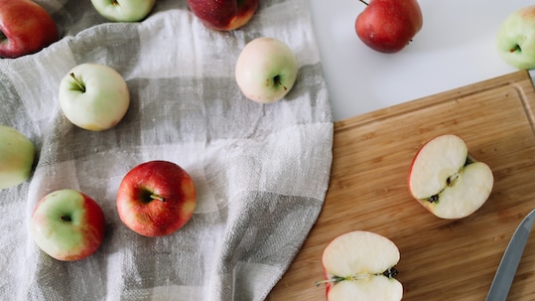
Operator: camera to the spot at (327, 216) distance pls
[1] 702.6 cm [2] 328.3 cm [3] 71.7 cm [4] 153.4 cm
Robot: 3
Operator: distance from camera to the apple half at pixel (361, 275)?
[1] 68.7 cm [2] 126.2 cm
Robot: 1
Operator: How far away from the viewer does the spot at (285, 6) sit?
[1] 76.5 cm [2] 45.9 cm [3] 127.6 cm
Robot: 1
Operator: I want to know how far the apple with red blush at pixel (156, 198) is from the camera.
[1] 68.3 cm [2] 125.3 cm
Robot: 1
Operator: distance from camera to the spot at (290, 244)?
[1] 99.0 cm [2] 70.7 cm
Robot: 2
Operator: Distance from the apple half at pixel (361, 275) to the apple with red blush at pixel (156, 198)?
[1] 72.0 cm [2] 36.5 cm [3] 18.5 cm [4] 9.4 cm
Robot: 3
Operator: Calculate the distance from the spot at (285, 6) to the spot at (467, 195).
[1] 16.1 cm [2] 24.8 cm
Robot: 2
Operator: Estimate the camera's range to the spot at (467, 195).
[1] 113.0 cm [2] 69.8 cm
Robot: 2
